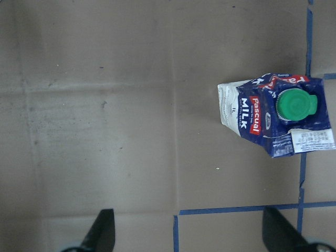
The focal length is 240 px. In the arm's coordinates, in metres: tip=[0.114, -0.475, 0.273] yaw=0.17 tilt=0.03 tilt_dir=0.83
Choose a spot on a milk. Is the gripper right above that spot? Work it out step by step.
Milk: at (273, 115)
Where the gripper would land: (172, 143)
Offset right in the image ≈ 0.096 m
Offset up in the image ≈ 0.058 m
Image right, in the arm's axes = (cos(yaw), sin(yaw)) = (cos(0.17), sin(0.17)) = (0.986, 0.169)
Image up, in the arm's axes = (-sin(yaw), cos(yaw)) = (-0.169, 0.986)
Move = offset right × image right + offset up × image up = 0.096 × (0.986, 0.169) + 0.058 × (-0.169, 0.986) = (0.085, 0.073) m
Target = tip + move = (0.114, -0.475) + (0.085, 0.073) = (0.199, -0.402) m
Distance to move = √(0.085² + 0.073²) = 0.112 m
Lined up (within 0.02 m)? 0.112 ≥ 0.02, so no
